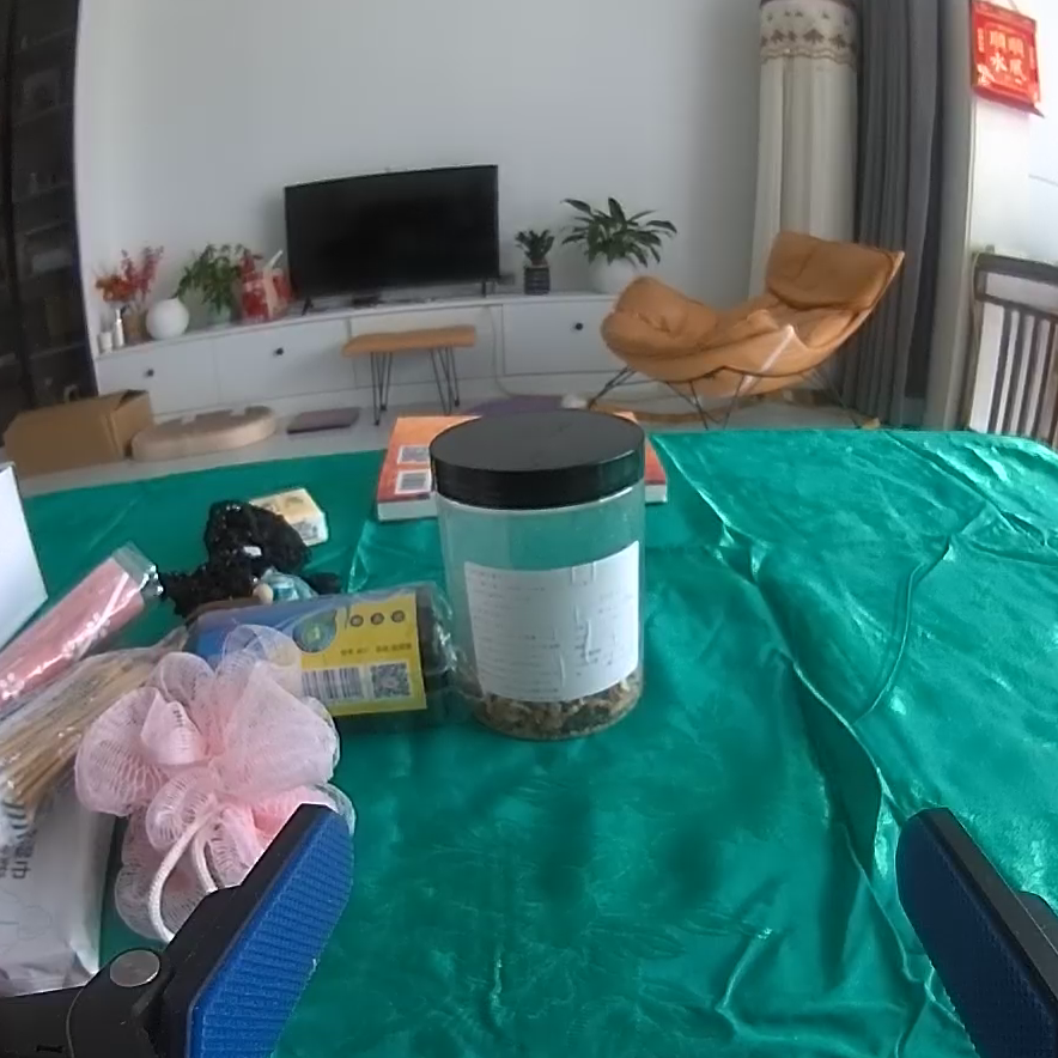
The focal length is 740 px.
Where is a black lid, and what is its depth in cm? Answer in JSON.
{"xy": [557, 457], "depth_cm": 25.3}
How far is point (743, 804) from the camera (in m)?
0.263
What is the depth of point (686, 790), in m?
0.271
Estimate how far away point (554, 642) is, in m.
0.276
